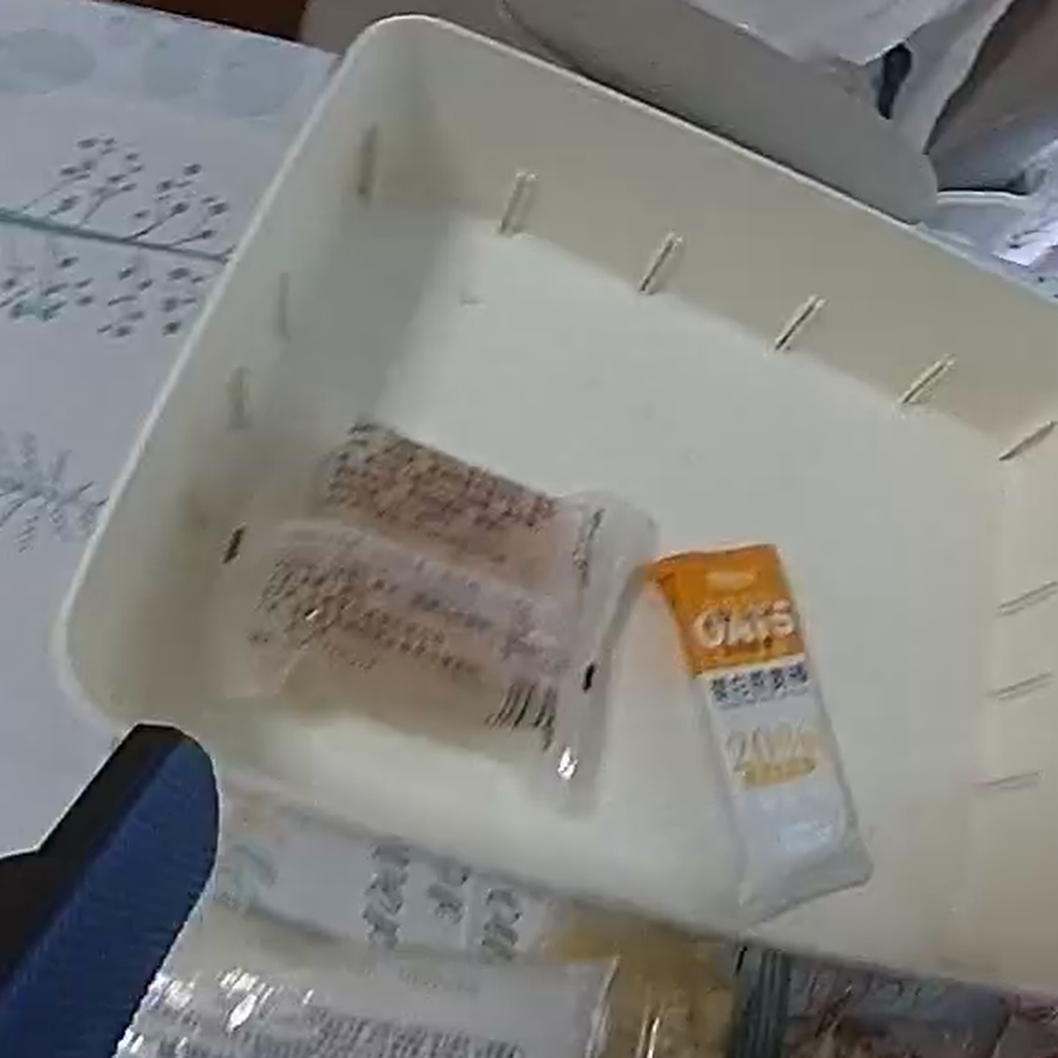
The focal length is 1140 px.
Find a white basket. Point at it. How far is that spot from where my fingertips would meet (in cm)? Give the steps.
Where the fingertips would meet: pixel (635, 729), depth ≈ 13.1 cm
White basket: pixel (496, 258), depth ≈ 43.5 cm
Forward = object depth - fingertip depth = 43.5 - 13.1 = 30.4 cm
Right of the fingertips ≈ -5.4 cm
Down from the fingertips ≈ -10.2 cm
Total distance = √(forward² + right² + down²) = √(30.4² + (-5.4)² + (-10.2)²) = 32.5 cm
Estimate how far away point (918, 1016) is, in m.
0.348
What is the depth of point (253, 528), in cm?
33.0
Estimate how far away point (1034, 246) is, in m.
0.685
